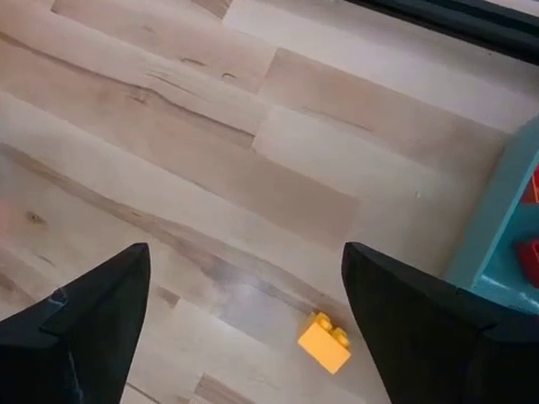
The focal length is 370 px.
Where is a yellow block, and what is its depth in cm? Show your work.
Location: (323, 341)
Edges: (306, 323), (346, 361)
Size in pixels = √((346 - 306)² + (361 - 323)²) = 55 px
Physical size ≈ 3.5 cm
Depth = focal length · physical size / size in pixels = 370 · 3.5 / 55 = 23.5 cm
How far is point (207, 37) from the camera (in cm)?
31.1
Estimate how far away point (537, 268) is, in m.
0.231
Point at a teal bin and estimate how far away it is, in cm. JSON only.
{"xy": [477, 269], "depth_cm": 19.4}
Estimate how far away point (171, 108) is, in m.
0.313
